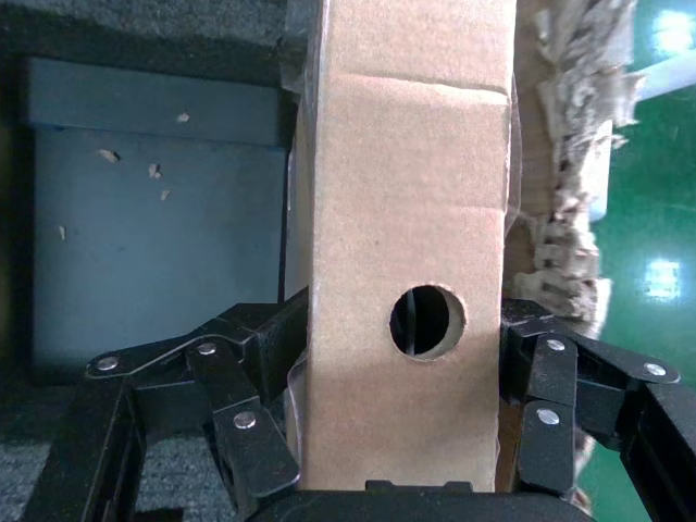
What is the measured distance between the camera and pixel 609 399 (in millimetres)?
104

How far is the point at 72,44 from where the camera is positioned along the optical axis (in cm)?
27.2

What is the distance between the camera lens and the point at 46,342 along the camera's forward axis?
333 millimetres

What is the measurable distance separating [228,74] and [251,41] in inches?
2.15

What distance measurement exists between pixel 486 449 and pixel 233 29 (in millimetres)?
237

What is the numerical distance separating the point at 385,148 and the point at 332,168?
1.4 cm

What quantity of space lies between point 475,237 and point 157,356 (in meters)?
0.082

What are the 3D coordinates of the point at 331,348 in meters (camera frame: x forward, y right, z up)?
(0.120, -0.004, -0.022)

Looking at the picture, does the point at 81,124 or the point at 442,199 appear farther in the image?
the point at 81,124

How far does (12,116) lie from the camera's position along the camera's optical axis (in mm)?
315

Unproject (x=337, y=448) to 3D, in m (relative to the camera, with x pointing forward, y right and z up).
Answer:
(0.121, -0.003, -0.048)

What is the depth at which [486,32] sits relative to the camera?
12.1cm

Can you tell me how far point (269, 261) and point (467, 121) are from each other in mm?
252

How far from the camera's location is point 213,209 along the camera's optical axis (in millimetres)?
341

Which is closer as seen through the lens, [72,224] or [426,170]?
[426,170]

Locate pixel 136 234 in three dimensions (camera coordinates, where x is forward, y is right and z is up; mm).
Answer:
(335, -146, 18)

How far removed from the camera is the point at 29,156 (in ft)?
1.043

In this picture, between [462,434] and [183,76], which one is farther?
[183,76]

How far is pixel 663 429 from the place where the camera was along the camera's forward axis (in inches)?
3.53

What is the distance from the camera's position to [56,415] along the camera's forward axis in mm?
283

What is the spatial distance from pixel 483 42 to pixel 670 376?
0.092 metres
